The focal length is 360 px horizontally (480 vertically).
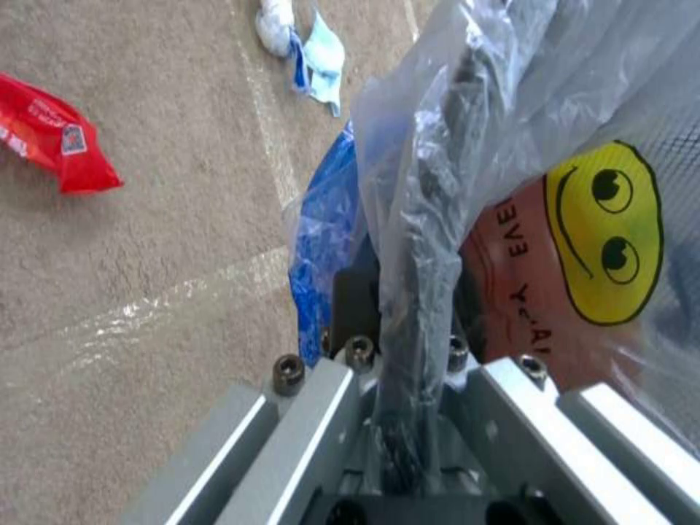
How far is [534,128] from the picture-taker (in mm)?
118

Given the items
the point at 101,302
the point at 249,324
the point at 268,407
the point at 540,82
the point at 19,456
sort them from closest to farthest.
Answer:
the point at 268,407 → the point at 540,82 → the point at 19,456 → the point at 101,302 → the point at 249,324

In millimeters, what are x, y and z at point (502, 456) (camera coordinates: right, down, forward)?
(35, 34, 83)

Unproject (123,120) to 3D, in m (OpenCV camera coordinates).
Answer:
(-0.254, -0.117, 0.397)

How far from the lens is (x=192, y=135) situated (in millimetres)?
452

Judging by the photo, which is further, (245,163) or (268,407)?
(245,163)

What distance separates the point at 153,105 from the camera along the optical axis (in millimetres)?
423

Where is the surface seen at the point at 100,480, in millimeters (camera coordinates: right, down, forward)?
(-237, 157, 335)

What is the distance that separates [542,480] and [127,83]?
0.482 meters

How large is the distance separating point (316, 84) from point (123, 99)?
0.304m

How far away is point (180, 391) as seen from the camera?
397 mm

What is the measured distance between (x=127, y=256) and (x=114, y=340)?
6.7 centimetres

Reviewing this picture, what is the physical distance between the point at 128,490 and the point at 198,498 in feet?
1.235

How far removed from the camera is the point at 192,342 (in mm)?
415

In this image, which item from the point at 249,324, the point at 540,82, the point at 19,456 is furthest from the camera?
the point at 249,324

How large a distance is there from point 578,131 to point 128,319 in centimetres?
40.8

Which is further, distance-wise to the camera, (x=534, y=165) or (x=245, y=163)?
(x=245, y=163)

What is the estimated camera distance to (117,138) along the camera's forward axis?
0.389m

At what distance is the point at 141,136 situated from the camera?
1.338 feet

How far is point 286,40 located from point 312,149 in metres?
0.129

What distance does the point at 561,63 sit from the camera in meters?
0.111

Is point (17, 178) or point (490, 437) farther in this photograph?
point (17, 178)

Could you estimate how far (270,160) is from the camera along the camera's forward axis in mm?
533
